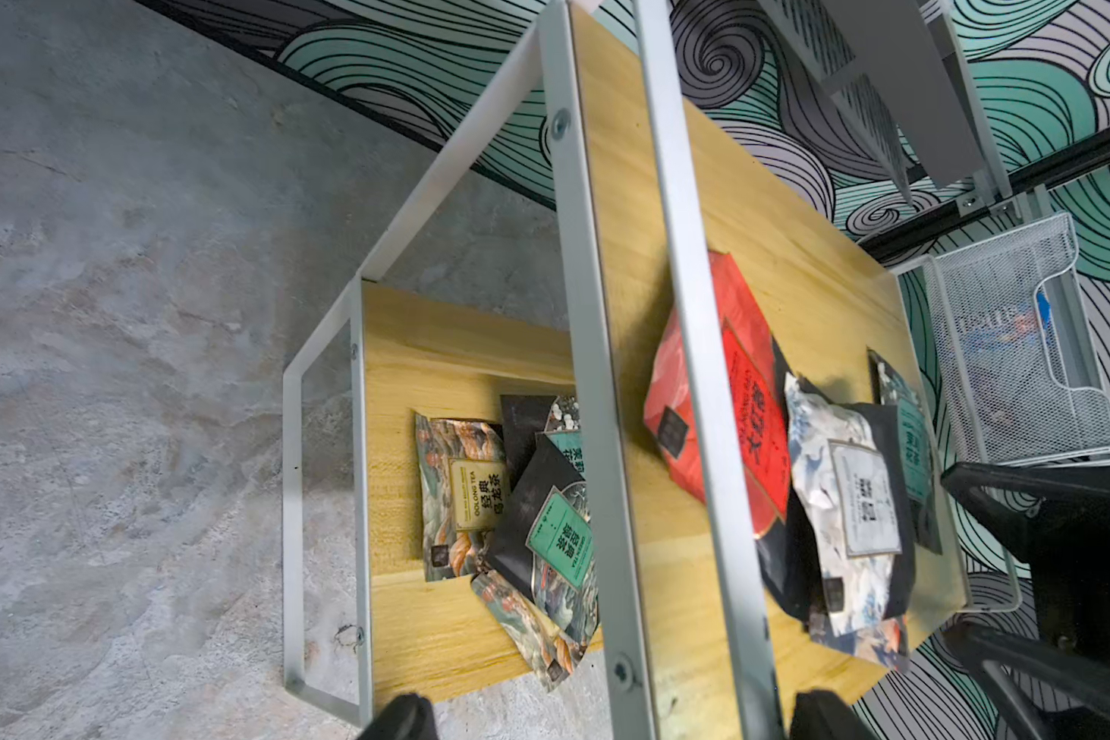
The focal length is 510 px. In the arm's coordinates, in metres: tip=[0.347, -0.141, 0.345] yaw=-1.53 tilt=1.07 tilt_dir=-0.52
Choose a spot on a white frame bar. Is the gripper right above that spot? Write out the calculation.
White frame bar: pixel (312, 351)
Where the gripper would land: (245, 662)
Error right in the picture ≈ -0.012 m, after correcting for the viewing angle (in raw pixels, the point is right of the landing spot)
Error up in the picture ≈ 0.178 m
Picture right, in the arm's axes = (cos(yaw), sin(yaw)) = (cos(-1.53), sin(-1.53)) = (0.041, -0.999)
Picture up, in the arm's axes = (-sin(yaw), cos(yaw)) = (0.999, 0.041)
Move = error right * picture right + error up * picture up = -0.012 * (0.041, -0.999) + 0.178 * (0.999, 0.041) = (0.177, 0.019) m
New position = tip + move = (0.347, -0.141) + (0.177, 0.019) = (0.524, -0.122) m
Length of the move = sqrt(0.177^2 + 0.019^2) = 0.178 m
Lined up (within 0.02 m)? 0.178 >= 0.02, so no
